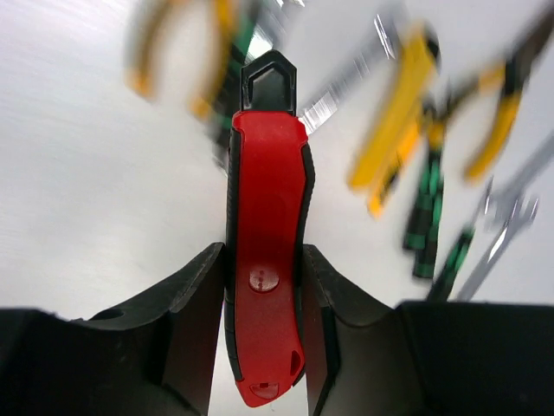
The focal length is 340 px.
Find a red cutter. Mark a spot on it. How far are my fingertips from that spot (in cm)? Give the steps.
Where the fingertips would meet: pixel (261, 252), depth ≈ 14.9 cm
Red cutter: pixel (267, 251), depth ≈ 12.9 cm
Ahead = object depth - fingertip depth = 12.9 - 14.9 = -2.0 cm
Right of the fingertips ≈ 0.3 cm
Down from the fingertips ≈ -0.2 cm
Straight-line distance = √(ahead² + right² + down²) = √((-2.0)² + 0.3² + (-0.2)²) = 2.0 cm
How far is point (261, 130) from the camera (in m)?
0.116
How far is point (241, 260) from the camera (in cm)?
13.0
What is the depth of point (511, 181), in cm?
31.1
